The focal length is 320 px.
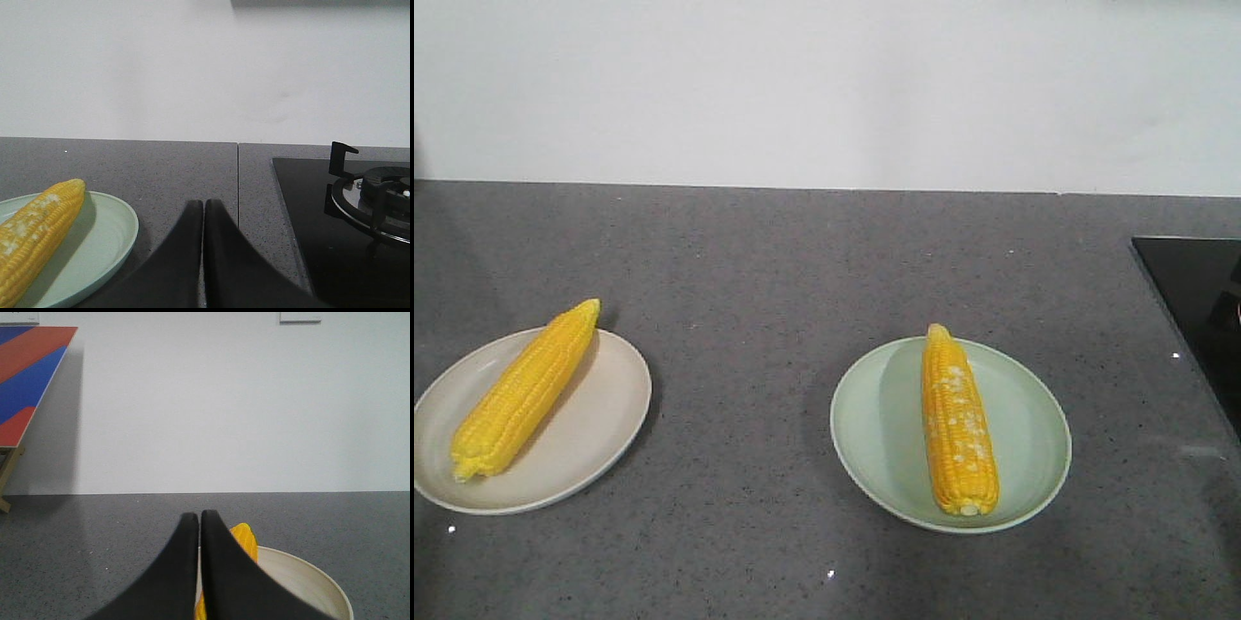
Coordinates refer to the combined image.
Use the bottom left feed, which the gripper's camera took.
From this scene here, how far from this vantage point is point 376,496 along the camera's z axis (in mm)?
663

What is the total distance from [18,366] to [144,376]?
23.2 cm

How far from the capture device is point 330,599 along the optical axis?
32.9 centimetres

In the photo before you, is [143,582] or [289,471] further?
[289,471]

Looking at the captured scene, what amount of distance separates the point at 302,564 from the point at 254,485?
0.346m

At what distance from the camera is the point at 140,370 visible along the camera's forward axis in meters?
0.661

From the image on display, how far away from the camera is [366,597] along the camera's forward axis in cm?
36.2

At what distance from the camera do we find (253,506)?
24.08 inches

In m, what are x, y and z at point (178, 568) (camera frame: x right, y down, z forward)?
(-0.006, 0.024, 0.074)

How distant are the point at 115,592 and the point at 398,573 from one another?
35.1 cm

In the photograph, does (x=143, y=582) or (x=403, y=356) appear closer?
(x=143, y=582)

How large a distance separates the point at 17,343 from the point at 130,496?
37.4 centimetres

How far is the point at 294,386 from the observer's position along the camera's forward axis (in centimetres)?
67.9

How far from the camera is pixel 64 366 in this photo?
654 millimetres

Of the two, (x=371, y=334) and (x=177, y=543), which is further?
(x=371, y=334)

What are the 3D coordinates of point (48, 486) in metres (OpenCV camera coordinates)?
(-0.347, 0.045, 0.700)

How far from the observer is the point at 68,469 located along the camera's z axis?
701mm
